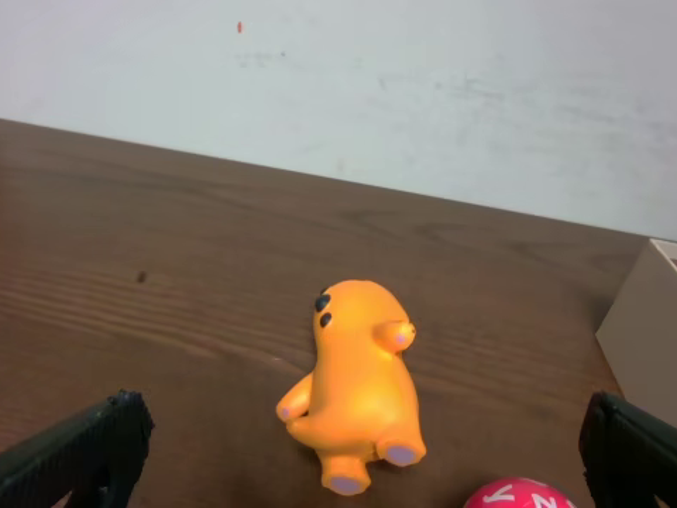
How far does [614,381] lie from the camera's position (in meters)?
0.354

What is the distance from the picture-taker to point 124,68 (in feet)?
1.919

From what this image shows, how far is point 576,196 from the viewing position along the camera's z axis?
586 millimetres

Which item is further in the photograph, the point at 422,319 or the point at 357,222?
the point at 357,222

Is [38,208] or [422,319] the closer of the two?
[422,319]

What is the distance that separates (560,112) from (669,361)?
344 mm

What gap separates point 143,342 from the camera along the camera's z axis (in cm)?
32.8

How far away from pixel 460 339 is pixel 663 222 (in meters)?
0.410

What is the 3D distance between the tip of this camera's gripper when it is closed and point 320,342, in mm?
189

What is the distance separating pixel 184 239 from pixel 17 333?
161 mm

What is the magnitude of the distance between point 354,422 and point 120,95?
558 mm

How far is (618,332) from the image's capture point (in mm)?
365

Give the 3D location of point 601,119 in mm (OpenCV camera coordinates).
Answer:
(316, -162, 533)

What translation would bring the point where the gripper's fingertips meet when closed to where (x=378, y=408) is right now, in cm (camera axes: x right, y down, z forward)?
(1.7, 4.3, 13.2)

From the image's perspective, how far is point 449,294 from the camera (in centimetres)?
42.7

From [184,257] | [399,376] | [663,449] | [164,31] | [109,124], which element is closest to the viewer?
[663,449]

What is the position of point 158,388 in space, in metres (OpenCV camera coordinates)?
(-0.114, 0.086, 0.295)

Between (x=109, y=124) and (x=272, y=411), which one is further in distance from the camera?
(x=109, y=124)

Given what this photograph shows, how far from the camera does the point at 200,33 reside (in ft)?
1.808

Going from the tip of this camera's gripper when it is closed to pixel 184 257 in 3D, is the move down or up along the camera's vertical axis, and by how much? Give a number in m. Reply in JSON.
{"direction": "up", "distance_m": 0.031}

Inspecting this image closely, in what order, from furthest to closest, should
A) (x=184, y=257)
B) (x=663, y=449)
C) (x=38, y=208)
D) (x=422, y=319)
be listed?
(x=38, y=208)
(x=184, y=257)
(x=422, y=319)
(x=663, y=449)

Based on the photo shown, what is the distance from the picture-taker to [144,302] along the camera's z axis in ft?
1.190

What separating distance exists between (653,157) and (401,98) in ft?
1.054

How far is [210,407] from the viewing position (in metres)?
0.288

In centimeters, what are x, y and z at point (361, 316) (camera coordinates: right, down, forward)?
(1.5, 3.9, 28.3)

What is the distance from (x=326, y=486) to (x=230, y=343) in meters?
0.133

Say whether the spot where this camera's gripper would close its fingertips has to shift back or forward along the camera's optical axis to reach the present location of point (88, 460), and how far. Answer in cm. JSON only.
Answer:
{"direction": "back", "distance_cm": 1.7}
